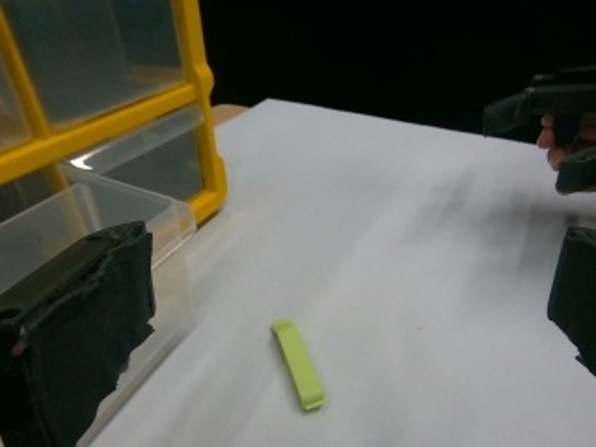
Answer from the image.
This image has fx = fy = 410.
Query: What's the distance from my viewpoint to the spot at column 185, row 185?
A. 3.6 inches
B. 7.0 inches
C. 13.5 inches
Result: C.
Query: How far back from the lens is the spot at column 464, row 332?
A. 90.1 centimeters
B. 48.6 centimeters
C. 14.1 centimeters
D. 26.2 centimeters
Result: D.
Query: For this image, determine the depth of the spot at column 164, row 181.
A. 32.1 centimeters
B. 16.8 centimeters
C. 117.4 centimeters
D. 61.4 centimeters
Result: A.
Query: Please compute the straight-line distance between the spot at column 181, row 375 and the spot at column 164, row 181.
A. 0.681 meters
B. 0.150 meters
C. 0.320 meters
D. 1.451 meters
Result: B.
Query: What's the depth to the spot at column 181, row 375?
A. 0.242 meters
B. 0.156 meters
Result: A.
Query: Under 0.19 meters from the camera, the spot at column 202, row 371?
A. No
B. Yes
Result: A.
